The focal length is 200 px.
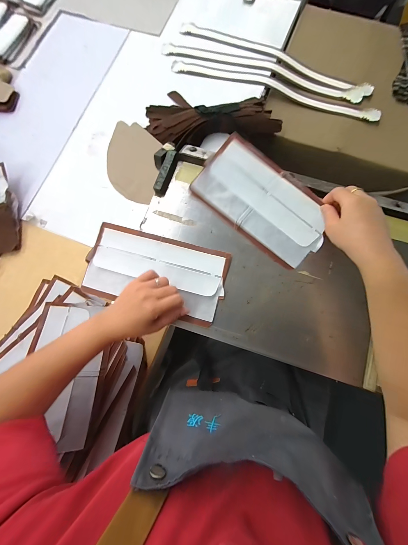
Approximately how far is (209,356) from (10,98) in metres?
0.894

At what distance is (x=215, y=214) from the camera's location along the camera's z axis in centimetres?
35.3

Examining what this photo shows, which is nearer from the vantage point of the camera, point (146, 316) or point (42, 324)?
point (146, 316)

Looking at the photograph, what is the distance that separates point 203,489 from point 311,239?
0.343 m

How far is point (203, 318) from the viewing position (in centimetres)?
32.0

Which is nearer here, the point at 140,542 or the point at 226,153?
the point at 140,542

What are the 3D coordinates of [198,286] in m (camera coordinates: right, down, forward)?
(-0.008, 0.023, 0.331)

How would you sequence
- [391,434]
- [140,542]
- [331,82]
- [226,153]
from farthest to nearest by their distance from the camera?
[331,82], [226,153], [391,434], [140,542]

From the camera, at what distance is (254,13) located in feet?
2.003

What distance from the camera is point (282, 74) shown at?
56.1 centimetres

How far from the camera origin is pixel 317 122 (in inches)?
21.25

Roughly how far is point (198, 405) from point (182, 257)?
0.698 feet

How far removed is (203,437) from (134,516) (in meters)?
0.079

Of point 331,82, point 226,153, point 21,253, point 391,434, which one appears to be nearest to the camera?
point 391,434

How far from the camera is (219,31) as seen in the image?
60.6cm

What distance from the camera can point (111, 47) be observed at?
0.596 metres

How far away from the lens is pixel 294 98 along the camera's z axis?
556 millimetres

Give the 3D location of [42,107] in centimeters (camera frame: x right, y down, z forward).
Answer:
(-44.9, -45.9, 56.7)

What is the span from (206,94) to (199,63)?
0.107 meters

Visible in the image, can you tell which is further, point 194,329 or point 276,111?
point 276,111

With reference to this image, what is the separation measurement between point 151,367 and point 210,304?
22.1cm

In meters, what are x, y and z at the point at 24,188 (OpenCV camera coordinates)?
(-0.472, -0.221, 0.533)

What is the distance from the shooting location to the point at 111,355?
15.25 inches
